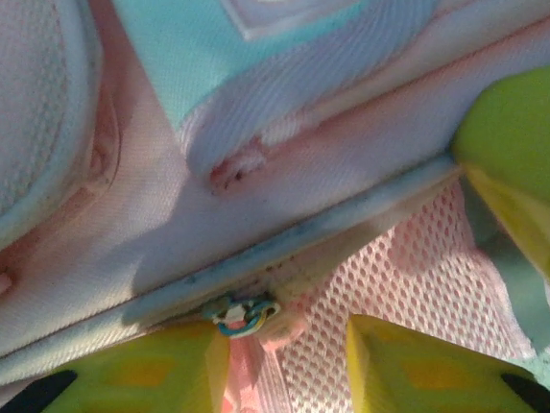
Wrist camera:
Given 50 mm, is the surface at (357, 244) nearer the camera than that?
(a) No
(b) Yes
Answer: a
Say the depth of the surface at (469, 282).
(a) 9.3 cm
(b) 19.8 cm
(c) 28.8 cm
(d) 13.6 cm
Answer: a
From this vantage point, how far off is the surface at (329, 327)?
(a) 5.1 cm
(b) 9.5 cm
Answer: b
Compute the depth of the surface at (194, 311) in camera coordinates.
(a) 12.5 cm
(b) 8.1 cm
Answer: b
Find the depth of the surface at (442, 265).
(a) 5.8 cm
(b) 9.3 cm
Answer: b
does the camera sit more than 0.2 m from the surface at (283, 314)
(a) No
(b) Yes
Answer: a
